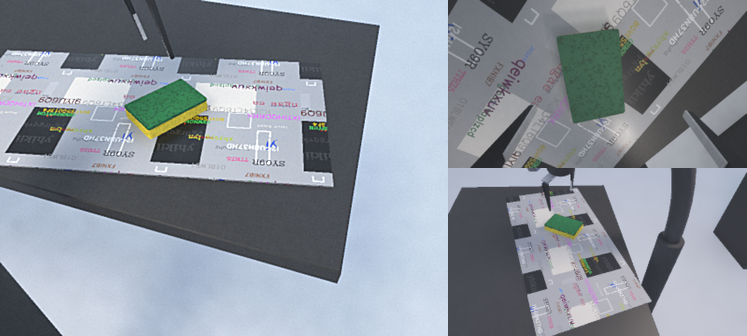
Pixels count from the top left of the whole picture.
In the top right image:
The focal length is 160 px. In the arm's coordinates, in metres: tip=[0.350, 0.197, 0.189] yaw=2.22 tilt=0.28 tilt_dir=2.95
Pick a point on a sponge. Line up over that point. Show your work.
Sponge: pixel (592, 73)
Where the gripper would land: (589, 77)
Error right in the picture ≈ 0.003 m
Error up in the picture ≈ 0.004 m
Picture right, in the arm's axes = (cos(yaw), sin(yaw)) = (cos(2.22), sin(2.22)) = (-0.605, 0.797)
Picture up, in the arm's axes = (-sin(yaw), cos(yaw)) = (-0.797, -0.605)
Move = error right × picture right + error up × picture up = 0.003 × (-0.605, 0.797) + 0.004 × (-0.797, -0.605) = (-0.005, 0.000) m
Target = tip + move = (0.350, 0.197) + (-0.005, 0.000) = (0.345, 0.197) m
Length of the move = √((-0.005)² + 0.000²) = 0.005 m
Lined up to begin with (within 0.02 m)? 0.005 < 0.02, so yes
